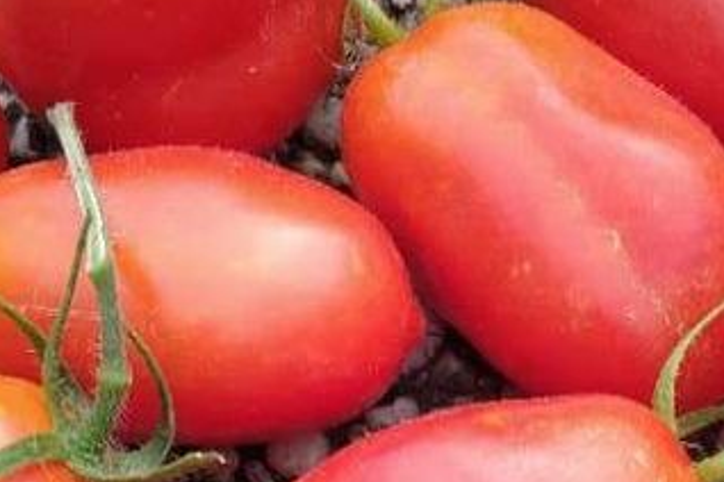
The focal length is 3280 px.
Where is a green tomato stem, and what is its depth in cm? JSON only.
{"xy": [62, 387], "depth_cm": 41.9}
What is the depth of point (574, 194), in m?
0.442
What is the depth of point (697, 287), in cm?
45.0
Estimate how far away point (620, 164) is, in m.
0.444
